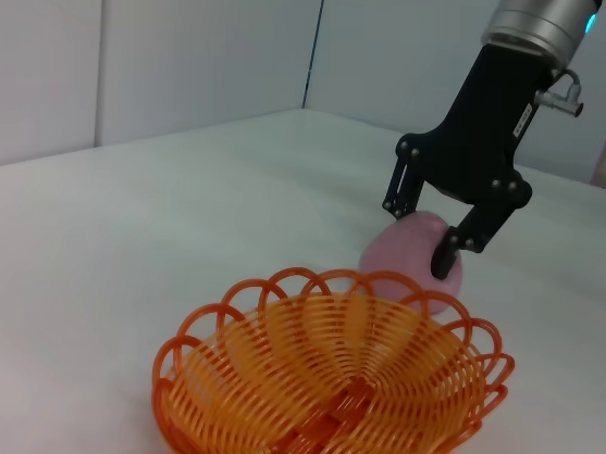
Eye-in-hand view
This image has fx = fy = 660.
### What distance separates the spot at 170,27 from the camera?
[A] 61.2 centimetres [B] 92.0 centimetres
A

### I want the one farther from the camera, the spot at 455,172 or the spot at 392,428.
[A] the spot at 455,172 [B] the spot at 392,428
A

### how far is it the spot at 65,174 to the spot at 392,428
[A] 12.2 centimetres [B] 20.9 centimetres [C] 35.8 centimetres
C

